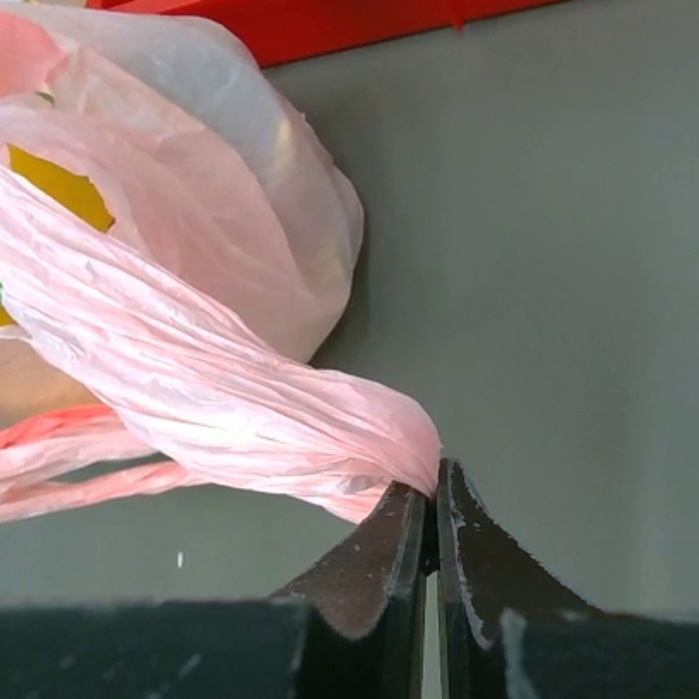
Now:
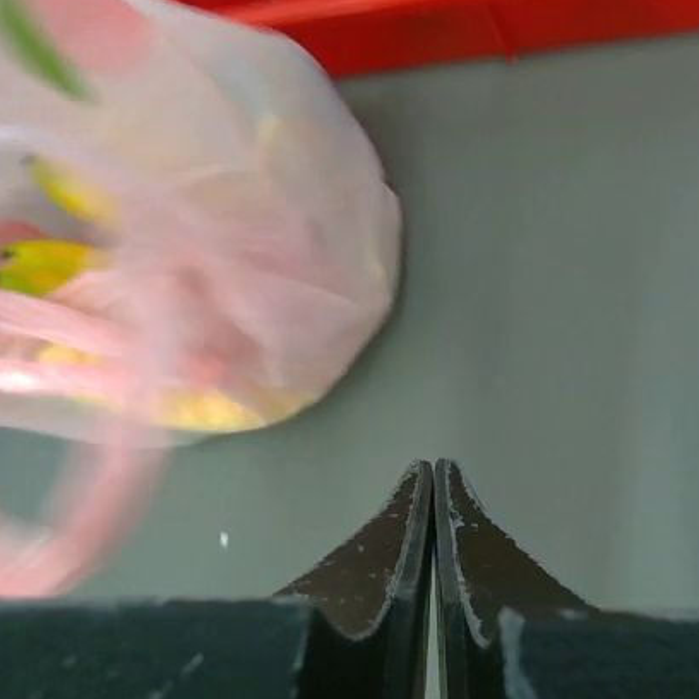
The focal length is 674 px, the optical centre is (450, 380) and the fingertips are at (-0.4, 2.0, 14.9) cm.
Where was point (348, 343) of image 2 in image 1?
[307, 342]
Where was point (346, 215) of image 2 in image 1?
[297, 207]
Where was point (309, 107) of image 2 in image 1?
[241, 95]
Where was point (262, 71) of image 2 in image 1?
[187, 65]
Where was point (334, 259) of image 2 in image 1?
[291, 252]
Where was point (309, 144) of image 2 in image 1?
[247, 136]
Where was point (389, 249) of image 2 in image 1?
[347, 240]
